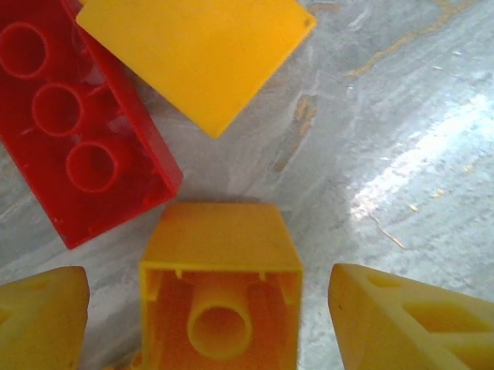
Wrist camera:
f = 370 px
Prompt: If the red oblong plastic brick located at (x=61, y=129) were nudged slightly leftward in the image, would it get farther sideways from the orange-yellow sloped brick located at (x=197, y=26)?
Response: Yes

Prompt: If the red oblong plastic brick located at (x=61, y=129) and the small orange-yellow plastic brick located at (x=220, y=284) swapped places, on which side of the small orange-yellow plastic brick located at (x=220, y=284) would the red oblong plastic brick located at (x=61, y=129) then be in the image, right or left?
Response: Right

